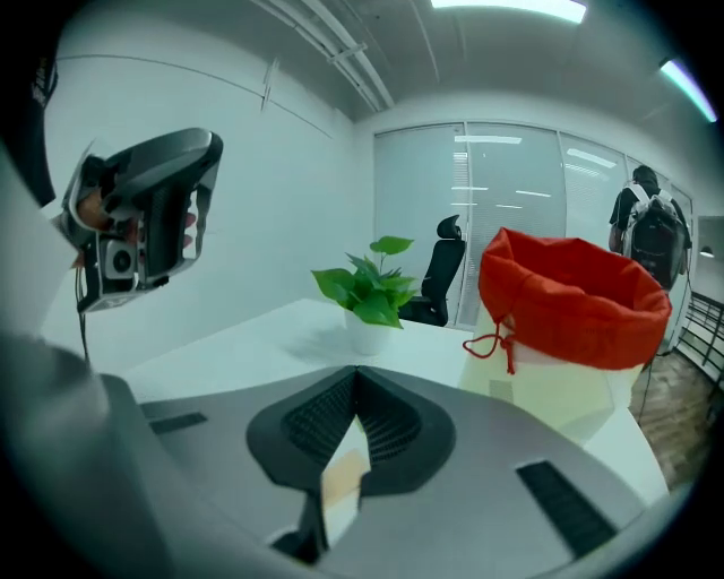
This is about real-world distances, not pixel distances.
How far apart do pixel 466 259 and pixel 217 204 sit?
2.181 metres

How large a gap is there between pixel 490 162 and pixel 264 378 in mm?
2304

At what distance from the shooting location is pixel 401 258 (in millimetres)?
2001

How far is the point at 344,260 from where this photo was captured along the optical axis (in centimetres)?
198.9

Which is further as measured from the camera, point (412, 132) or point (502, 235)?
point (412, 132)

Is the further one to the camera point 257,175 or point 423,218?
point 423,218

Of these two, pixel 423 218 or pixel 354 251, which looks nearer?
pixel 423 218

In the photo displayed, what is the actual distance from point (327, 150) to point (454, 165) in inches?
53.13

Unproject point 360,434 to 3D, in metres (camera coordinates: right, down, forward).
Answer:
(0.000, 0.181, 0.163)

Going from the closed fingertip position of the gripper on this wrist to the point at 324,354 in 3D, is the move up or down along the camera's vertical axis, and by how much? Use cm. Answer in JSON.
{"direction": "down", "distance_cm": 9.0}

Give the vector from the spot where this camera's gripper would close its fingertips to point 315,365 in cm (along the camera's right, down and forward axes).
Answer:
(-7.6, 9.9, 18.1)

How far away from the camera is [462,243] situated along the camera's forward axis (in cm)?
100.9

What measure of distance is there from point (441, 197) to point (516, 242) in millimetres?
1853

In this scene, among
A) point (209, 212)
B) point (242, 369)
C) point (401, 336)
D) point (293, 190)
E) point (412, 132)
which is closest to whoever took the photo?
point (242, 369)

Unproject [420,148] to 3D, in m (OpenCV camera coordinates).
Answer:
(0.681, -1.525, 1.574)

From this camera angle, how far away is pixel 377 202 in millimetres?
1970

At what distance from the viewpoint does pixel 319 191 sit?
1508 millimetres

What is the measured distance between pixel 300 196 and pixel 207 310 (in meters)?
1.121

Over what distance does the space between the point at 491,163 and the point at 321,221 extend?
1867 millimetres

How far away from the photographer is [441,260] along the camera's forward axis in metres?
1.253

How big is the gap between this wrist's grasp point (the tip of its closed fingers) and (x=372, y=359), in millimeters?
227

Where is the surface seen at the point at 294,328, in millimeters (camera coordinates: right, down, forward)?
(-171, 119, 420)

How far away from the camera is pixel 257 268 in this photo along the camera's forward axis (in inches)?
42.95

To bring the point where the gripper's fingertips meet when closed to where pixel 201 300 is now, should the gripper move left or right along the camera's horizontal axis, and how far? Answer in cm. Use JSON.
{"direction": "left", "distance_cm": 91.7}

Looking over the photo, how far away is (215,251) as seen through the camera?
0.827 m

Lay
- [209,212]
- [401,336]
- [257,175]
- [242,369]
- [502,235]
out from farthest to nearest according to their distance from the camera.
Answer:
[257,175], [209,212], [401,336], [242,369], [502,235]

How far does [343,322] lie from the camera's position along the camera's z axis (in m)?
0.459
